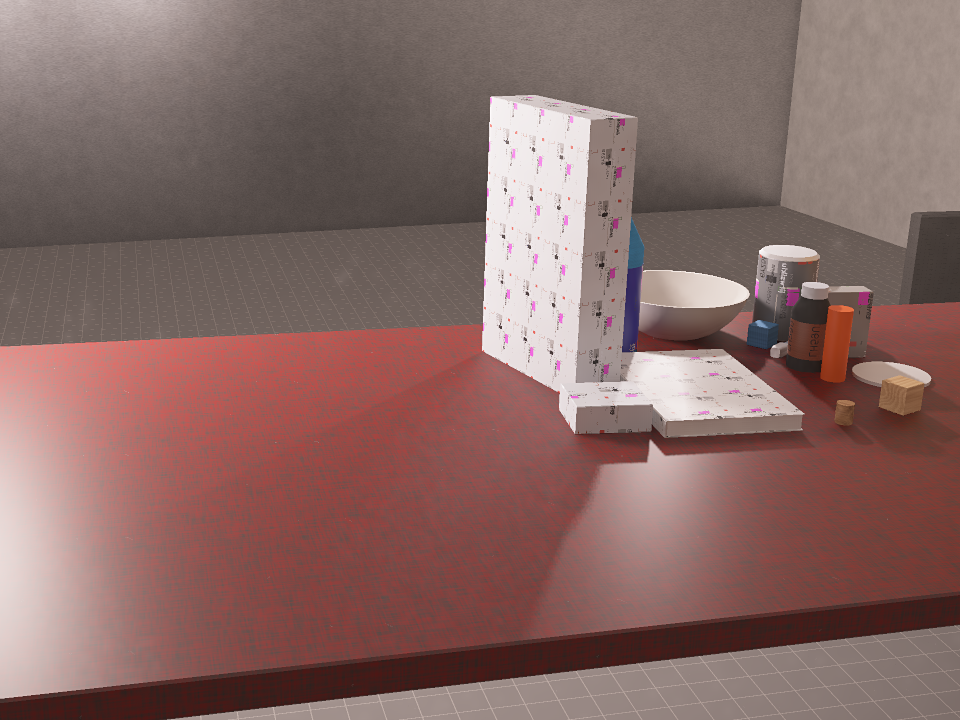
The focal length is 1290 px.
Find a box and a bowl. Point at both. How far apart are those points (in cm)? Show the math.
Box: pixel (605, 407), depth ~ 128.4 cm
Bowl: pixel (687, 295), depth ~ 169.7 cm
Offset in the image plane ~ 19.8 cm
Depth offset = 169.7 - 128.4 = 41.3 cm
Distance = sqrt(offset in the image plane**2 + depth offset**2) = sqrt(19.8**2 + 41.3**2) = 45.8 cm
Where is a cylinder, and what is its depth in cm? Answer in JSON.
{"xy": [844, 412], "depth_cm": 133.3}
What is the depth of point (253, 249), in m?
4.678
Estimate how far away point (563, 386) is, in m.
1.334
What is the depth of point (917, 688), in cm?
204.3
